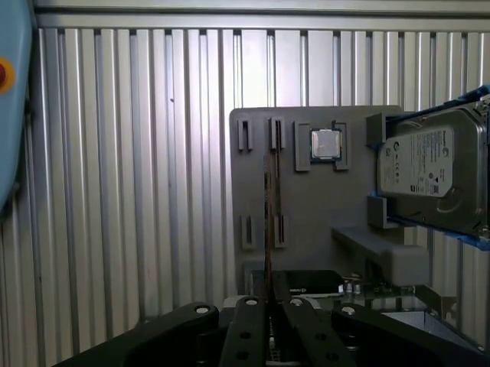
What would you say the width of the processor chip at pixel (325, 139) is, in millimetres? About 33 mm.
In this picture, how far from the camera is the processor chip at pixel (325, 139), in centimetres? About 34.0 cm.
